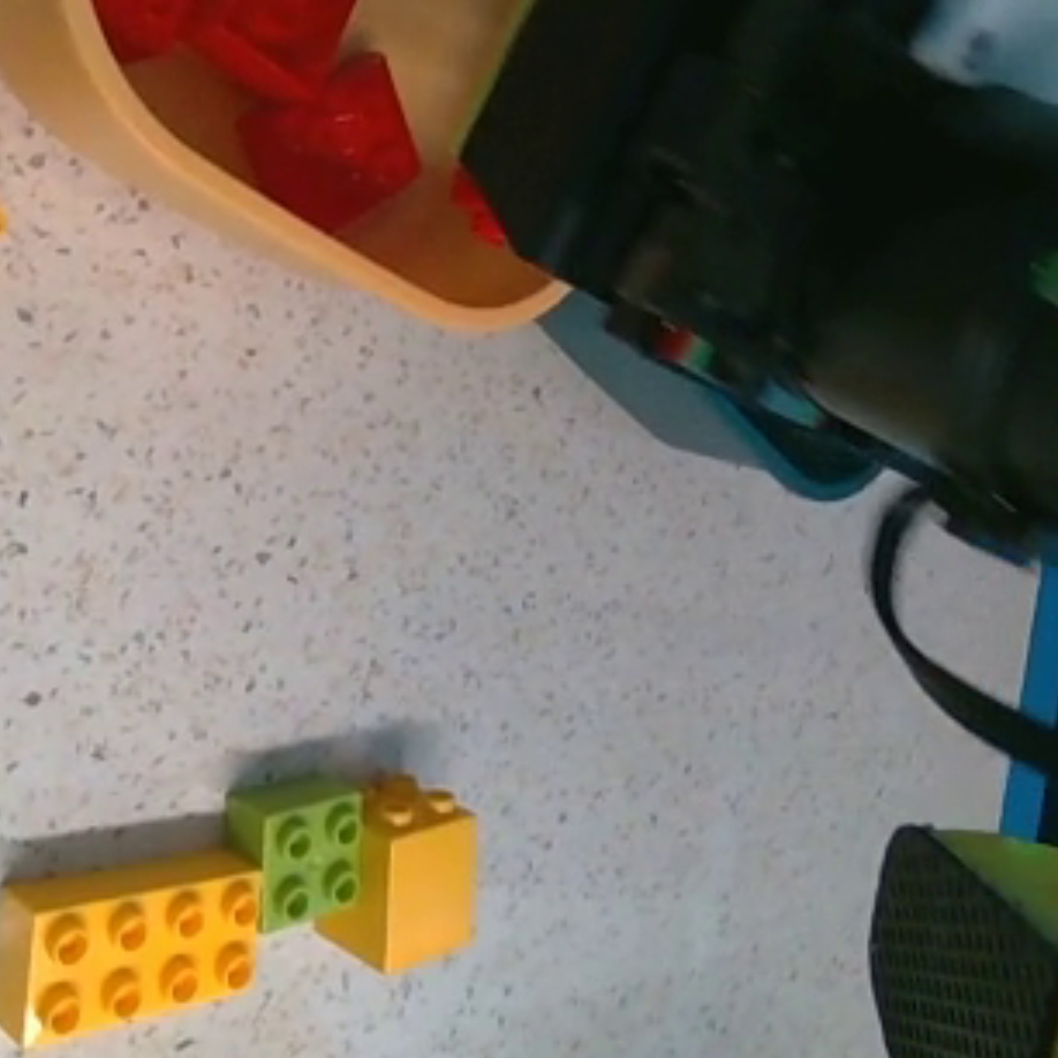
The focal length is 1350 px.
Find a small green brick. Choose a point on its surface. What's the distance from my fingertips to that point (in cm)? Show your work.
Where the fingertips would meet: pixel (412, 893), depth ≈ 9.3 cm
Small green brick: pixel (299, 831), depth ≈ 34.4 cm
Forward = object depth - fingertip depth = 34.4 - 9.3 = 25.1 cm
Right of the fingertips ≈ -2.6 cm
Down from the fingertips ≈ 7.6 cm
Straight-line distance = √(forward² + right² + down²) = √(25.1² + (-2.6)² + 7.6²) = 26.4 cm
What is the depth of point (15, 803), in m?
0.32
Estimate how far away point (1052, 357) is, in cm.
17.1
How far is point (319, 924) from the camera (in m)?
0.38
